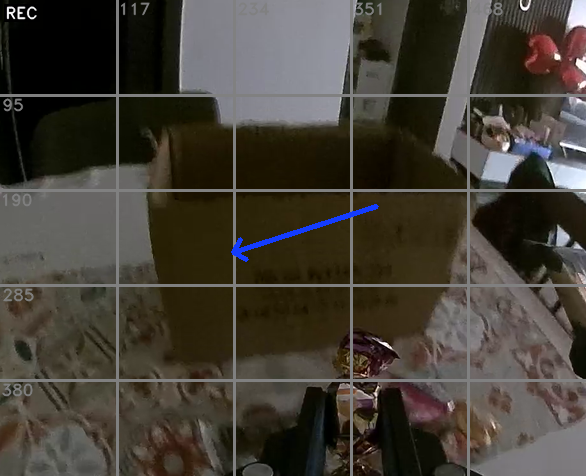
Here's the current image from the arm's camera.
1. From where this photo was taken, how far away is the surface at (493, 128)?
207.8 cm
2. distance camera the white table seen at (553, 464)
22.6 cm
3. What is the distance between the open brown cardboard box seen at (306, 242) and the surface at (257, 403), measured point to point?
13.0 cm
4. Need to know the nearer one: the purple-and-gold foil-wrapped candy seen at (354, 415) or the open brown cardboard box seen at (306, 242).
the purple-and-gold foil-wrapped candy
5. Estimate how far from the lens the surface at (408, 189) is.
37.3 cm
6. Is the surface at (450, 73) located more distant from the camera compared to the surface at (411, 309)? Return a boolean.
true
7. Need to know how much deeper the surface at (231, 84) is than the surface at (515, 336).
97.8 cm
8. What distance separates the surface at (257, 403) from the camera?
28.2 cm
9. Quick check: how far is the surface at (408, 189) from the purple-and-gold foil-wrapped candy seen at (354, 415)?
30.4 cm
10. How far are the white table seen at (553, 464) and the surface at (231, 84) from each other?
139.3 cm
